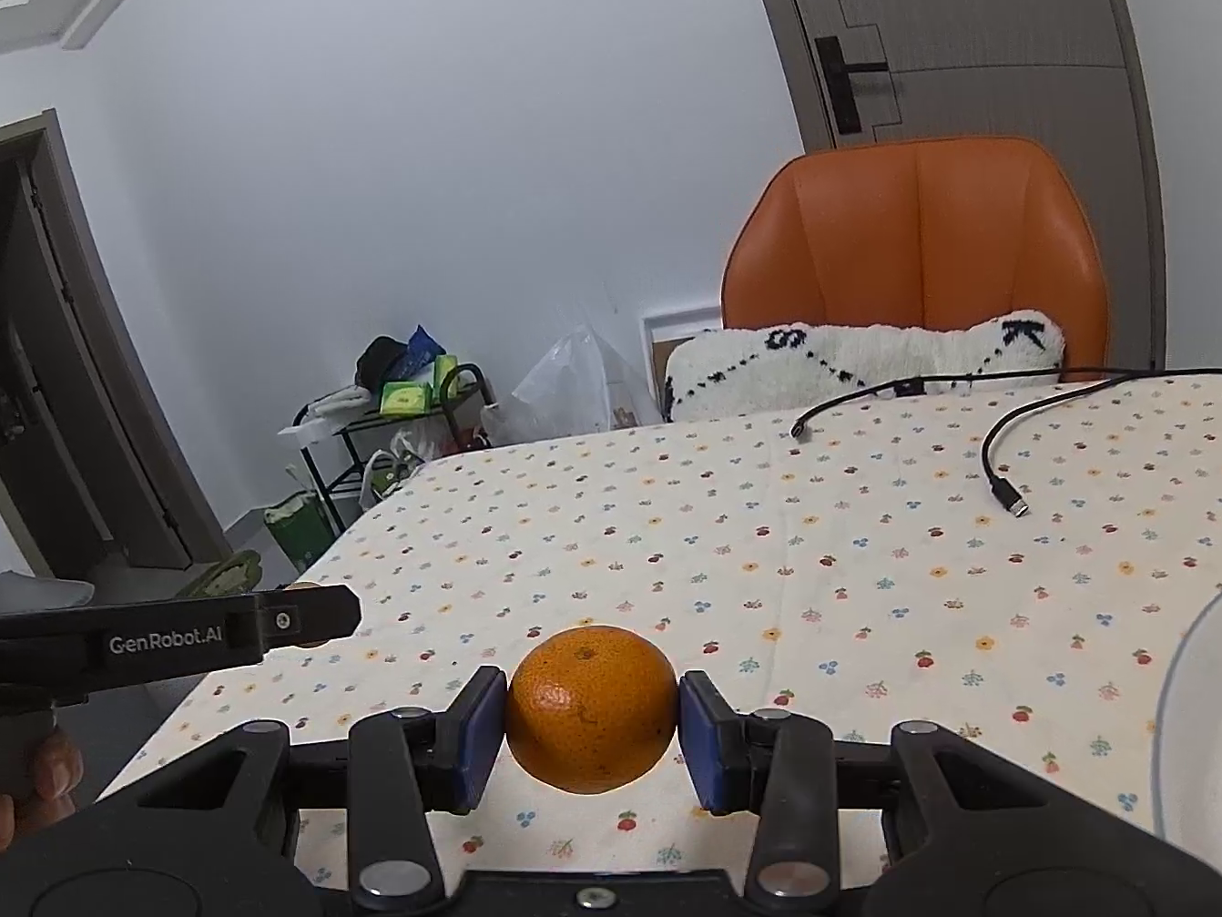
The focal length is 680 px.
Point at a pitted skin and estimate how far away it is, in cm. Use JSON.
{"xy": [591, 709], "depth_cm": 12.2}
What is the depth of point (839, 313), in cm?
77.7
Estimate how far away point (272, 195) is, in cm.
182.4
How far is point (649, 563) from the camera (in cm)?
34.7
